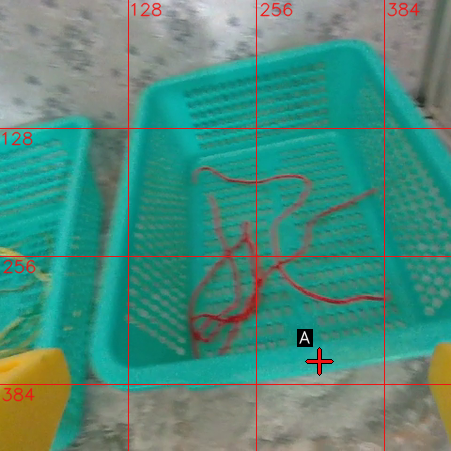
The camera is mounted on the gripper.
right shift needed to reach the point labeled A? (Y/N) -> Y.
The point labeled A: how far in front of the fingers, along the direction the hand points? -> The forward distance from the fingertips along the gripper's axis to the point labeled A is 7.6 centimeters.
